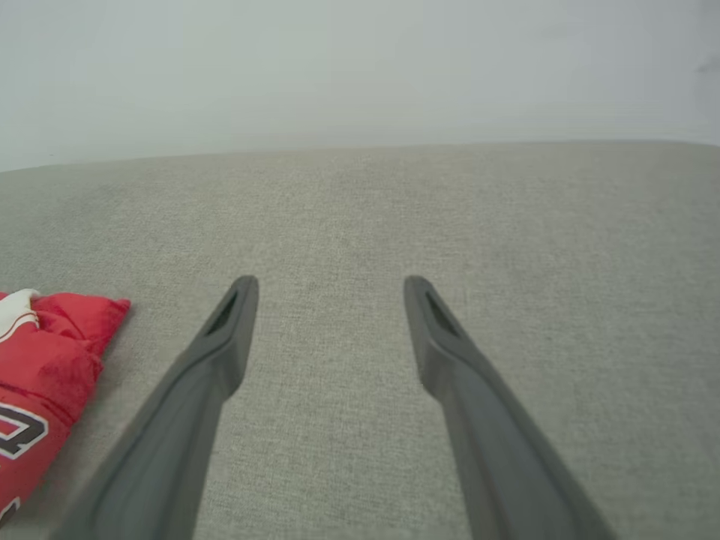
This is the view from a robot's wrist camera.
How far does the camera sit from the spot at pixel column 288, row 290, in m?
Roughly 0.262 m from the viewpoint.
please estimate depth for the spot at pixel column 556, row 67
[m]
About 0.498 m.
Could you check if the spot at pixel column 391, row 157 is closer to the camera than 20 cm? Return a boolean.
False
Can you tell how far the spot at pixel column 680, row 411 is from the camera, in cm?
19.5 cm from the camera.
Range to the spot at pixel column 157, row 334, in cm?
Approximately 24.3 cm.
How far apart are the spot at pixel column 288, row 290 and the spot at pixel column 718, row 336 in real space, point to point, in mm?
Looks like 266 mm.
